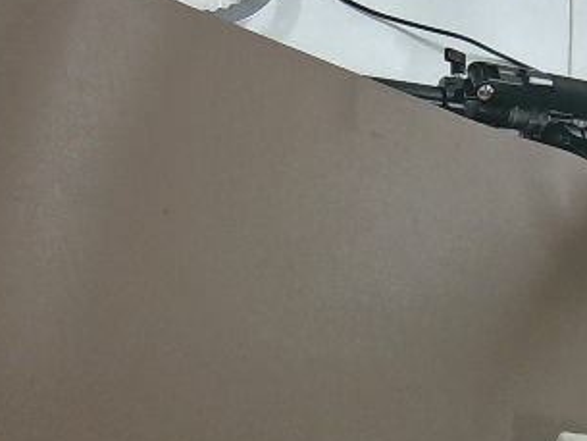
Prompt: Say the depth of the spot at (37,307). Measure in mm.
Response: I'd estimate 370 millimetres.

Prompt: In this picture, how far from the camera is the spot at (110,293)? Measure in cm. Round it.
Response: The camera is 38 centimetres from the spot at (110,293).

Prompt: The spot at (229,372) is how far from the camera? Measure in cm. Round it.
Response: 39 centimetres, roughly.

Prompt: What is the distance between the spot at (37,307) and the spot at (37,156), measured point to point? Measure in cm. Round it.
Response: I'd say 7 centimetres.

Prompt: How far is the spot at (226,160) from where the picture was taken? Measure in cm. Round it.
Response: 43 centimetres from the camera.

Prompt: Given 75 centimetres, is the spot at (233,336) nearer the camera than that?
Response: yep

